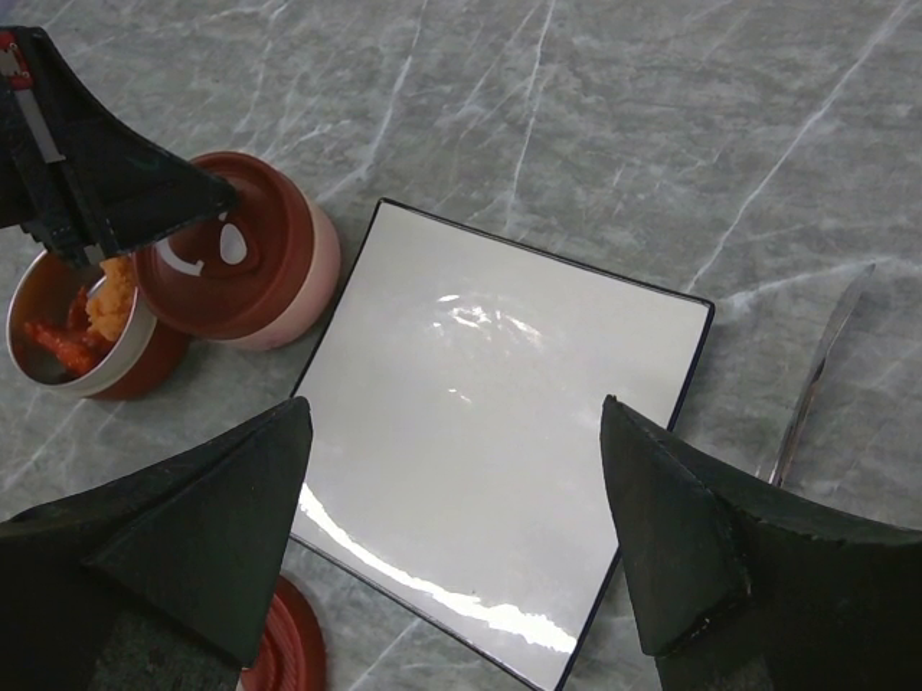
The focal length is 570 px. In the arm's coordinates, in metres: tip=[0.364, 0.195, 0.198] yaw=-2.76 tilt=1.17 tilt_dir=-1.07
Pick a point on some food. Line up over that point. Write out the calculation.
Food: pixel (81, 344)
Where the gripper would land: (552, 460)
Offset right in the picture: about -0.303 m
Offset up in the picture: about 0.076 m
Picture right, in the arm's axes = (cos(yaw), sin(yaw)) = (cos(-2.76), sin(-2.76)) = (-0.928, -0.372)
Picture up, in the arm's axes = (-sin(yaw), cos(yaw)) = (0.372, -0.928)
Move = offset right * picture right + offset up * picture up = -0.303 * (-0.928, -0.372) + 0.076 * (0.372, -0.928) = (0.309, 0.042) m
Target = tip + move = (0.364, 0.195) + (0.309, 0.042) = (0.673, 0.237) m
Length of the move = sqrt(0.309^2 + 0.042^2) = 0.312 m
Already lined up (within 0.02 m)? 0.312 >= 0.02, so no
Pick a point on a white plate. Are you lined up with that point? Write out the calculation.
White plate: pixel (471, 353)
Where the gripper would land: (552, 460)
Offset right in the picture: about -0.045 m
Offset up in the picture: about 0.062 m
Picture right, in the arm's axes = (cos(yaw), sin(yaw)) = (cos(-2.76), sin(-2.76)) = (-0.928, -0.372)
Picture up, in the arm's axes = (-sin(yaw), cos(yaw)) = (0.372, -0.928)
Move = offset right * picture right + offset up * picture up = -0.045 * (-0.928, -0.372) + 0.062 * (0.372, -0.928) = (0.065, -0.041) m
Target = tip + move = (0.364, 0.195) + (0.065, -0.041) = (0.429, 0.154) m
Length of the move = sqrt(0.065^2 + (-0.041)^2) = 0.077 m
Lined up (within 0.02 m)? 0.077 >= 0.02, so no
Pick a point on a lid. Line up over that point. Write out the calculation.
Lid: pixel (225, 274)
Where the gripper would land: (552, 460)
Offset right in the picture: about -0.180 m
Offset up in the picture: about 0.107 m
Picture right, in the arm's axes = (cos(yaw), sin(yaw)) = (cos(-2.76), sin(-2.76)) = (-0.928, -0.372)
Picture up, in the arm's axes = (-sin(yaw), cos(yaw)) = (0.372, -0.928)
Move = offset right * picture right + offset up * picture up = -0.180 * (-0.928, -0.372) + 0.107 * (0.372, -0.928) = (0.207, -0.032) m
Target = tip + move = (0.364, 0.195) + (0.207, -0.032) = (0.571, 0.163) m
Length of the move = sqrt(0.207^2 + (-0.032)^2) = 0.209 m
Already lined up (within 0.02 m)? 0.209 >= 0.02, so no
